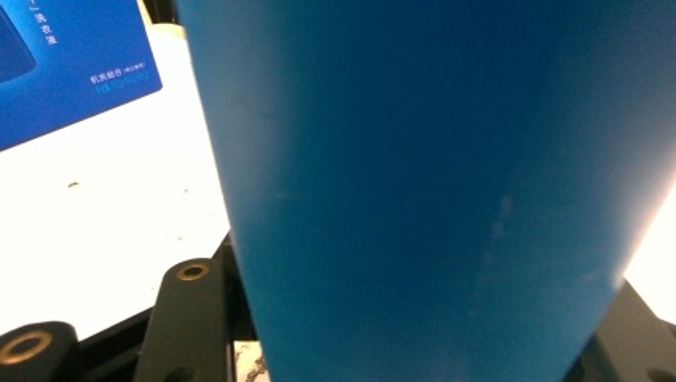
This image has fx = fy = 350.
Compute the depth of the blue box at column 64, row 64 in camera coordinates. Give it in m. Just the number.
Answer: 0.264
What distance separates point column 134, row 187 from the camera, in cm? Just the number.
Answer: 22.1
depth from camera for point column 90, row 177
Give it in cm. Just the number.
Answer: 22.8
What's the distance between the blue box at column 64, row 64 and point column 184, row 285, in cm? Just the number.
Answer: 28.2
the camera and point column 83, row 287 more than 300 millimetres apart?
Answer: no
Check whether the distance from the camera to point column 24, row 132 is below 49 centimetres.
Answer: yes
